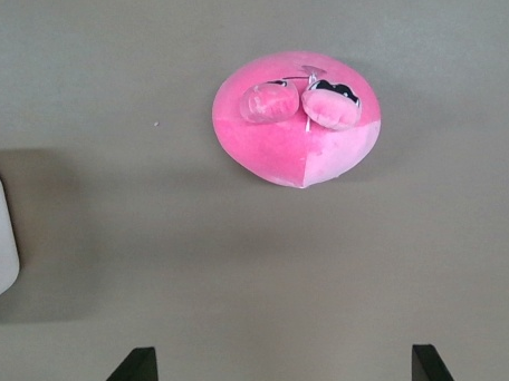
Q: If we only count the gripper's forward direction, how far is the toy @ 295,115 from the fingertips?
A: about 25.5 cm
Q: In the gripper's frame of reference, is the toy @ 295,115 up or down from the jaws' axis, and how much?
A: 10.6 cm up
